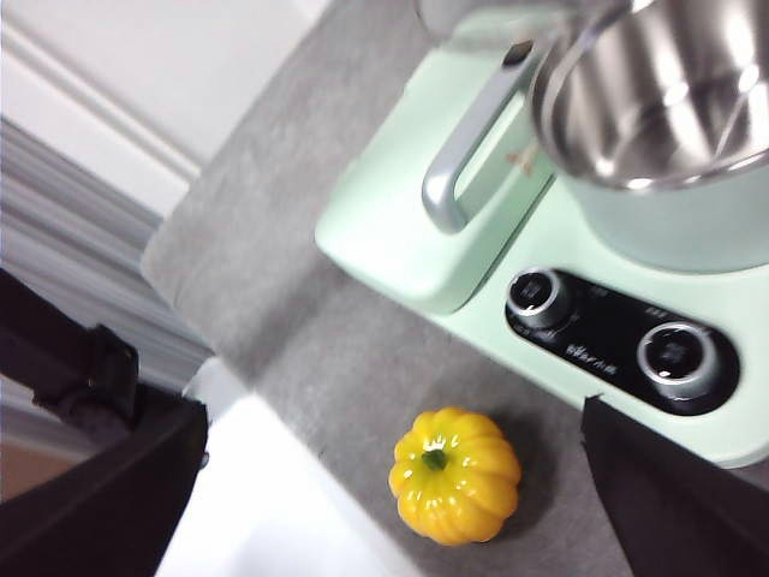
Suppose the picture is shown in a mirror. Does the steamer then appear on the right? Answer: No
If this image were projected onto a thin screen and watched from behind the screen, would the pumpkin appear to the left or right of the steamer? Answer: Right
